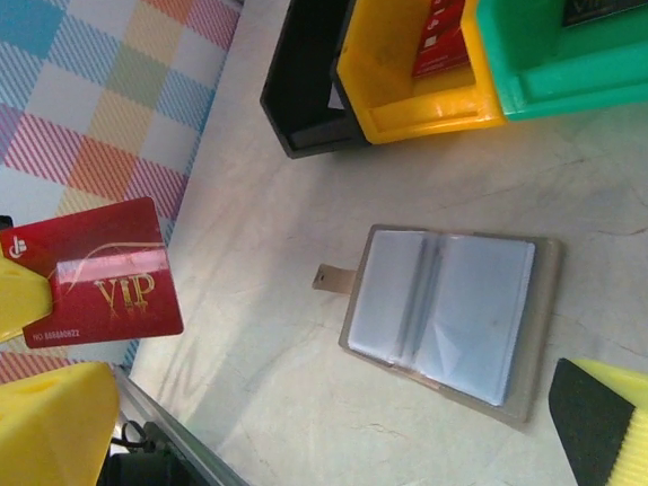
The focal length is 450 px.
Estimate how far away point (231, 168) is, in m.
0.633
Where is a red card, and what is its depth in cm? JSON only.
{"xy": [102, 257], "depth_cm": 17.4}
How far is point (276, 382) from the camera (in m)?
0.409
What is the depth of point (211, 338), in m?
0.526
